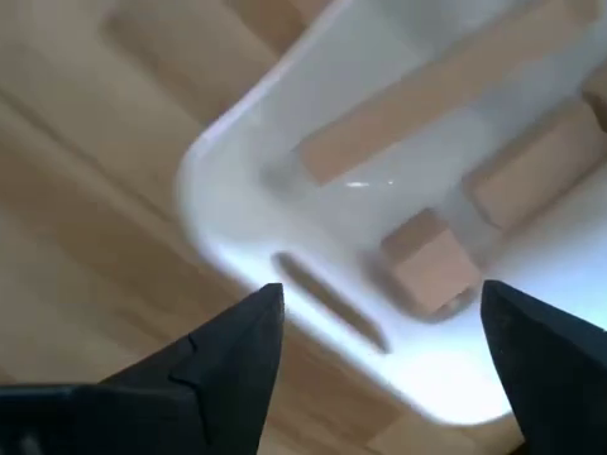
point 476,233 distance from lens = 21 cm
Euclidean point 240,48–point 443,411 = 16 cm
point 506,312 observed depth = 9 cm
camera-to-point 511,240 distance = 21 cm
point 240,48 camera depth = 17 cm
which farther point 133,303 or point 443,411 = Point 133,303
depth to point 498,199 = 20 cm
